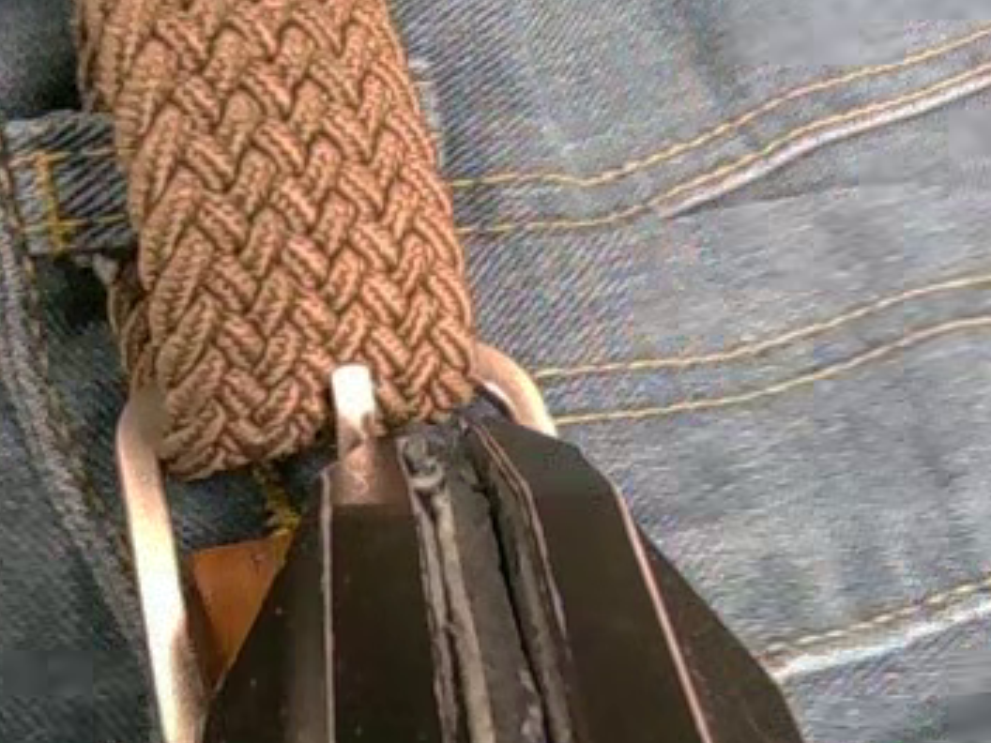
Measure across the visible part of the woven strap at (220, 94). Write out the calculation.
Physical size: about 2.8 cm
Edge pixels: (102, 115), (407, 63)
Apparent size = sqrt((407 - 102)^2 + (115 - 63)^2) = 309 px
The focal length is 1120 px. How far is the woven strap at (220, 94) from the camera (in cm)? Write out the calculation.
Distance = focal length * physical size / apparent size = 1120 * 2.8 / 309 = 10.1 cm
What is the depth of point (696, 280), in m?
0.152
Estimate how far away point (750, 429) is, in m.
0.145
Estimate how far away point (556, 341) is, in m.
0.139
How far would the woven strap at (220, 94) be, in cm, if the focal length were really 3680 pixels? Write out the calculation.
Distance = focal length * physical size / apparent size = 3680 * 2.8 / 309 = 33.3 cm
